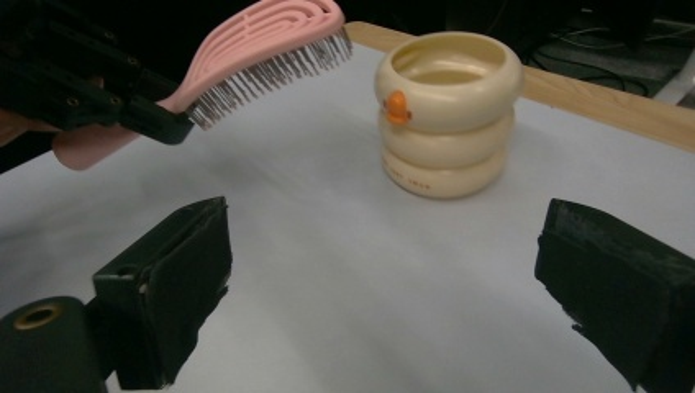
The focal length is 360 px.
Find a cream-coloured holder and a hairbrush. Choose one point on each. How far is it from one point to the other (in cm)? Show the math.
Cream-coloured holder: pixel (449, 76), depth ~ 29.2 cm
Hairbrush: pixel (281, 43), depth ~ 19.5 cm
Gap across the image ~ 12.1 cm
Depth gap = 29.2 - 19.5 = 9.7 cm
Total distance = sqrt(gap across the image**2 + depth gap**2) = sqrt(12.1**2 + 9.7**2) = 15.5 cm
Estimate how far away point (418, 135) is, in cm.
24.7
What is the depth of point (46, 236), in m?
0.326
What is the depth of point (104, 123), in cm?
20.8
